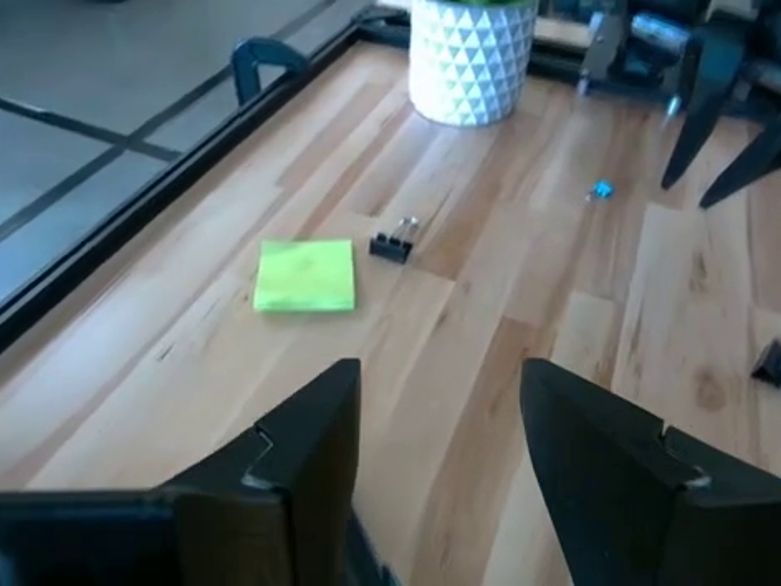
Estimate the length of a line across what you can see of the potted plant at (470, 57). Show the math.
True span ≈ 12.4 cm
Edge pixels: (411, 57), (528, 57)
Apparent span = 528 - 411 = 117 px
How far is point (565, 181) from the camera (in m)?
0.53
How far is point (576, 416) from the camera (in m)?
0.08
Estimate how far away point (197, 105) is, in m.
2.36
